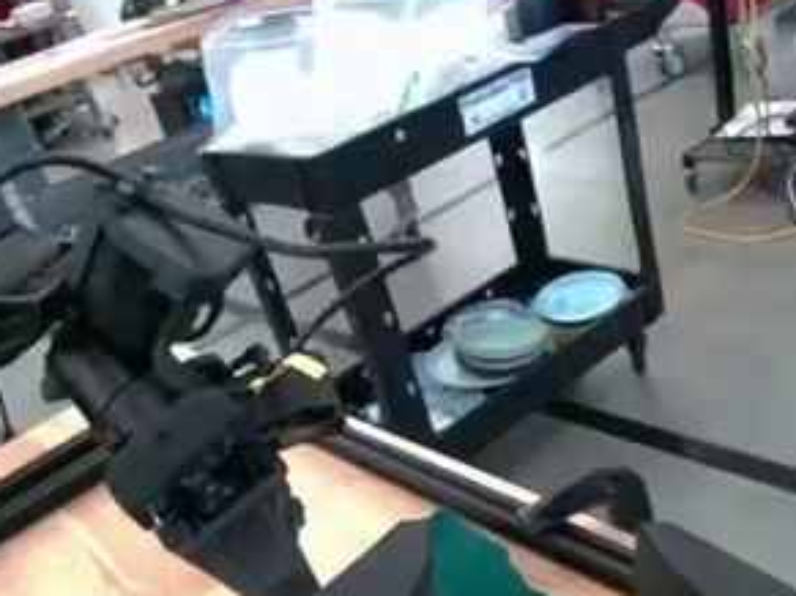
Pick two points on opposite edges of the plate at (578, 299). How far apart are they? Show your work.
Real size ≈ 20.3 cm
Edges: (537, 298), (622, 298)
Size in the image = 622 - 537 = 85 px
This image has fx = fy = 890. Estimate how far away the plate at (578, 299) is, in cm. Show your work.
Depth = focal length × real size / size in the image = 890 × 20.3 / 85 = 212.6 cm
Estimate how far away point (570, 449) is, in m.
2.06
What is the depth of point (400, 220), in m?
3.51
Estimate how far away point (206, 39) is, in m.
1.65
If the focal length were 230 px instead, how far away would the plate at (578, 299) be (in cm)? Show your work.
Depth = focal length × real size / size in the image = 230 × 20.3 / 85 = 54.9 cm
